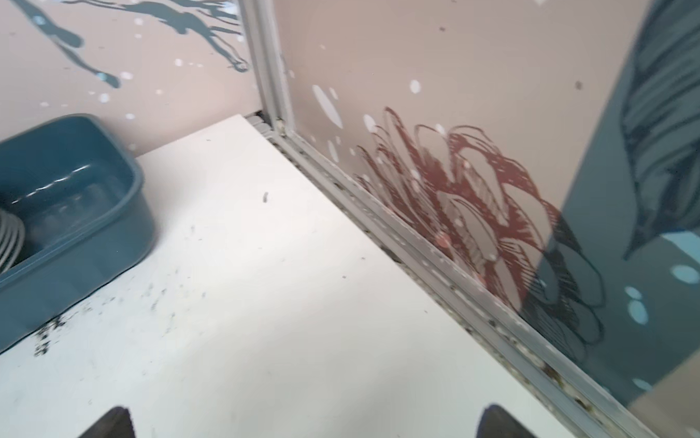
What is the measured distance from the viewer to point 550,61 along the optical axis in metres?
0.202

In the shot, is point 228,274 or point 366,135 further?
point 366,135

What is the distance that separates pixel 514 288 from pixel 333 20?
0.282m

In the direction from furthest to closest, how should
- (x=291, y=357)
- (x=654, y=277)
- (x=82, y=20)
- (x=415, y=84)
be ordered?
1. (x=82, y=20)
2. (x=415, y=84)
3. (x=291, y=357)
4. (x=654, y=277)

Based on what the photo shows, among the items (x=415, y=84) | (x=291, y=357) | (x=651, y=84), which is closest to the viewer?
(x=651, y=84)

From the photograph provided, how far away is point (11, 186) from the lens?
372 mm

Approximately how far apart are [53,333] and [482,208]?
377 mm

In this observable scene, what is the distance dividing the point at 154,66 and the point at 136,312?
1.029 feet

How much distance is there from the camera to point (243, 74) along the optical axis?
0.510 metres

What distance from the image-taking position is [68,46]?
371mm

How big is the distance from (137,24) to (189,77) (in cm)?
8.4

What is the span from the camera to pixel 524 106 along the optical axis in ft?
0.741

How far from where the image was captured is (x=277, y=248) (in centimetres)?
32.9

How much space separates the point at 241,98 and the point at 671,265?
1.659 ft

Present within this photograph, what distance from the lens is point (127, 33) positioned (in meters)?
0.399

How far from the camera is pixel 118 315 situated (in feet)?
0.924

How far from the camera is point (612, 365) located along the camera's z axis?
26.7cm

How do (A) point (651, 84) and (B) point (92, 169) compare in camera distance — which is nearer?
(A) point (651, 84)

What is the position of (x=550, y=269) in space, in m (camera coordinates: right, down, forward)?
(0.140, 0.034, 0.271)

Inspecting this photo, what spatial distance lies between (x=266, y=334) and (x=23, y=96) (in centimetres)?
40.0

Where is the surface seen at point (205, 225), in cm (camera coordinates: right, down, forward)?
(-15.4, 0.6, 35.3)

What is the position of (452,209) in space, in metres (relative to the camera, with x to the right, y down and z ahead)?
(0.088, -0.008, 0.326)

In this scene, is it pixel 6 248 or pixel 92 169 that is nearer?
pixel 6 248
